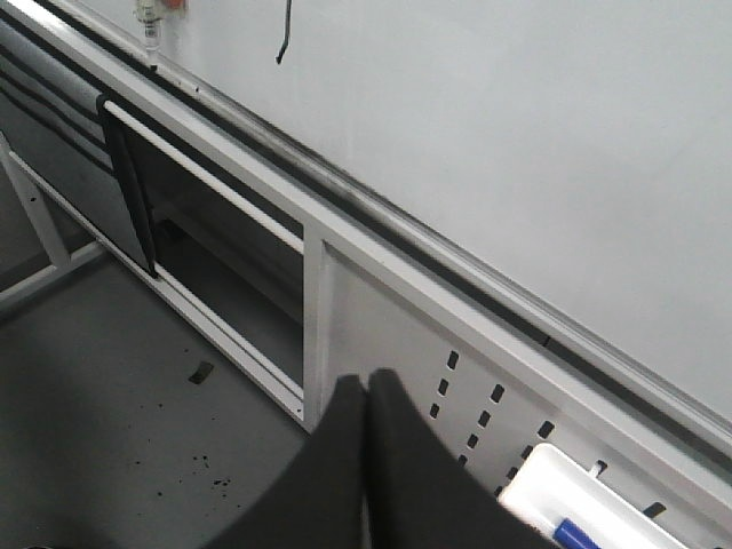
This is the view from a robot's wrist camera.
Input: Depth-wise, point column 512, row 421 or point column 126, row 164: which comes first?
A. point column 512, row 421
B. point column 126, row 164
Output: A
Input: whats closer to the camera point column 590, row 533 or point column 687, row 451
A. point column 590, row 533
B. point column 687, row 451
Output: B
Input: What distance is point column 150, row 533 from the camera at?
A. 979 mm
B. 1934 mm
C. 3823 mm
D. 7556 mm
Output: A
Input: Less than 450 mm from the camera: is that where point column 543, row 389 is?
A. No
B. Yes
Output: B
